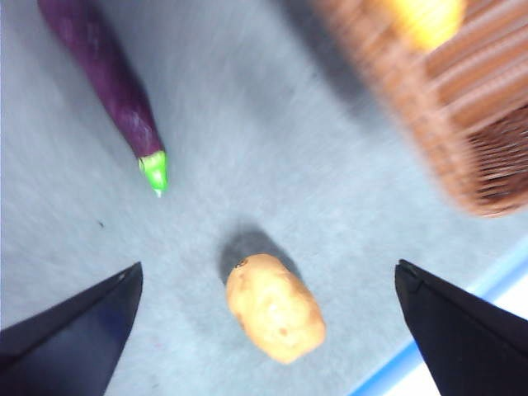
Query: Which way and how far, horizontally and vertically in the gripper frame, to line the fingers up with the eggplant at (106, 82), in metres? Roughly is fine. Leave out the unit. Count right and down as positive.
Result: -0.12, -0.06
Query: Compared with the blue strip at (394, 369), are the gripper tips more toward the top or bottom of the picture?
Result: top
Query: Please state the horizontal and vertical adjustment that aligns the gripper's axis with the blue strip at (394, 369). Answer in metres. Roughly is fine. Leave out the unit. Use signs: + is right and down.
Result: 0.12, 0.20
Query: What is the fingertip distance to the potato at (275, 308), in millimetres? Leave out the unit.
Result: 149
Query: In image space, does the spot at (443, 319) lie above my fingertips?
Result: no
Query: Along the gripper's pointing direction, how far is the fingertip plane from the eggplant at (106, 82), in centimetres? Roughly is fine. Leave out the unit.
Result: 17
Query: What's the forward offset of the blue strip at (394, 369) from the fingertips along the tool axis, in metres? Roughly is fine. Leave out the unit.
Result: 0.16
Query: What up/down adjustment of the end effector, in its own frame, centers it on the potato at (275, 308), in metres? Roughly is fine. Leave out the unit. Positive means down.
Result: 0.10
